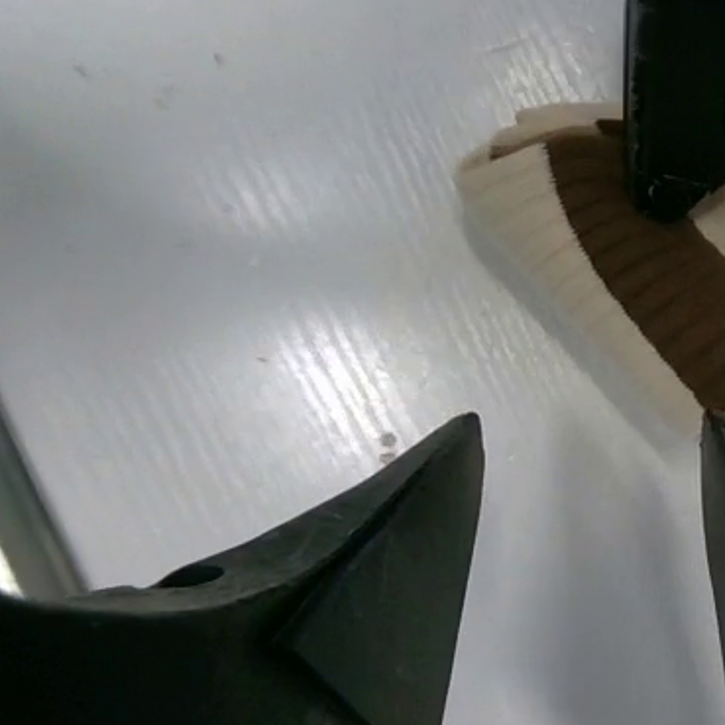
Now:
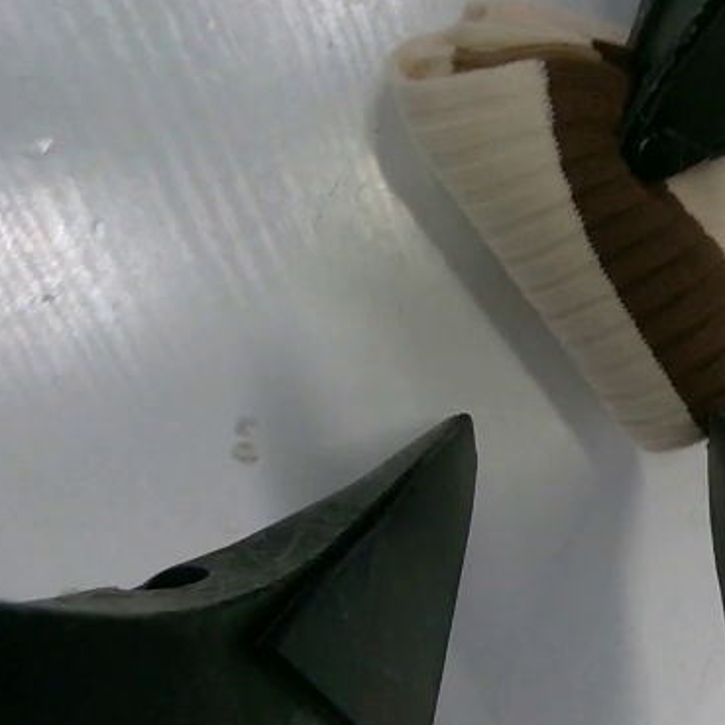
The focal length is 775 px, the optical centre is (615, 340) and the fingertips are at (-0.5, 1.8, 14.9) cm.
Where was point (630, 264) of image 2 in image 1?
[628, 281]
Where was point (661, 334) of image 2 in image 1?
[659, 334]
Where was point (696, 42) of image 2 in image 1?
[645, 105]
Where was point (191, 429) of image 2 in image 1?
[352, 443]
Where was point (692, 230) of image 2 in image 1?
[697, 251]
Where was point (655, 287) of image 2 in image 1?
[651, 296]
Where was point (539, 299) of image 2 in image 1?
[573, 320]
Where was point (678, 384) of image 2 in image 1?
[681, 373]
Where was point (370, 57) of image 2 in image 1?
[451, 167]
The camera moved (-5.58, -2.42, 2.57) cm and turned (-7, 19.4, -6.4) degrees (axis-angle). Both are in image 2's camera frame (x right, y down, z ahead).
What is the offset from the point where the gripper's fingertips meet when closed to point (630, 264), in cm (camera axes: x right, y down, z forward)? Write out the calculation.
In image 1: (628, 281)
Lens distortion: small
Corrected for the turn = (628, 281) rotated by (7, -19.4, 6.4) degrees = (367, 164)
Parallax in x = 367 - 630 = -263 px
Pixels from centre = 367 - 615 = -248 px
Depth = (focal length * move right - pixels from centre * move ahead) / parallax = (775 * (-5.58) - (-248) * 2.57) / (-263) = (-4324.5 - (-637.36)) / (-263) = -3687.14 / (-263) = 14.0 cm
Right of the camera = (x - centre x) * depth / focal length = (630 - 615) * 14.0 / 775 = 0.3 cm
Down from the camera = (y - centre y) * depth / focal length = (264 - 340) * 14.0 / 775 = -1.4 cm
Offset = (right, down, depth) - fingertips = (0.3, -1.4, 14.0) - (-0.5, 1.8, 14.9) = (0.8, -3.2, -0.9) cm
Between the fingers? no
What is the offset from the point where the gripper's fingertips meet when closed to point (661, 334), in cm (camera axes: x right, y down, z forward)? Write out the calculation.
In image 1: (659, 334)
Lens distortion: small
Corrected for the turn = (659, 334) rotated by (7, -19.4, 6.4) degrees = (396, 226)
Parallax in x = 396 - 661 = -265 px
Pixels from centre = 396 - 615 = -219 px
Depth = (focal length * move right - pixels from centre * move ahead) / parallax = (775 * (-5.58) - (-219) * 2.57) / (-265) = (-4324.5 - (-562.83)) / (-265) = -3761.67 / (-265) = 14.2 cm
Right of the camera = (x - centre x) * depth / focal length = (661 - 615) * 14.2 / 775 = 0.8 cm
Down from the camera = (y - centre y) * depth / focal length = (334 - 340) * 14.2 / 775 = -0.1 cm
Offset = (right, down, depth) - fingertips = (0.8, -0.1, 14.2) - (-0.5, 1.8, 14.9) = (1.3, -1.9, -0.7) cm
Between the fingers? maybe
